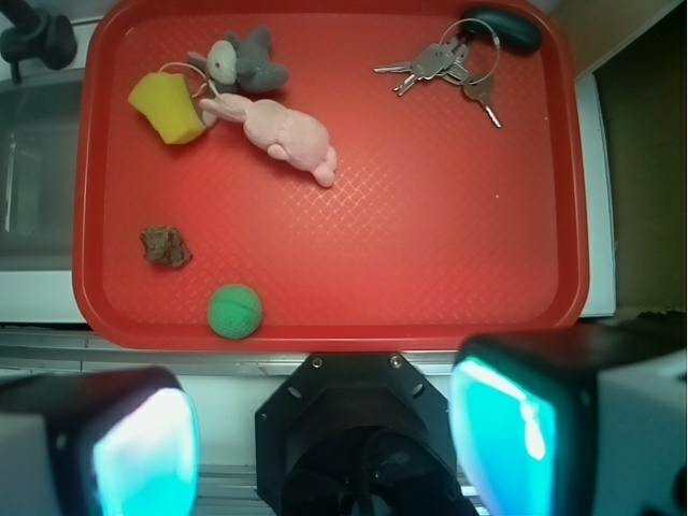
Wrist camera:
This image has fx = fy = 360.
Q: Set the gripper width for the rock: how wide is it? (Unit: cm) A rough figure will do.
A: 3
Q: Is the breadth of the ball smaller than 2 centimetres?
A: no
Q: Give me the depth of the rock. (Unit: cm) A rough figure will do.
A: 25
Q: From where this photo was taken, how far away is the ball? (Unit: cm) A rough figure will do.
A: 25
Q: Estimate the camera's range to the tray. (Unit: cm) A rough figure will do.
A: 28
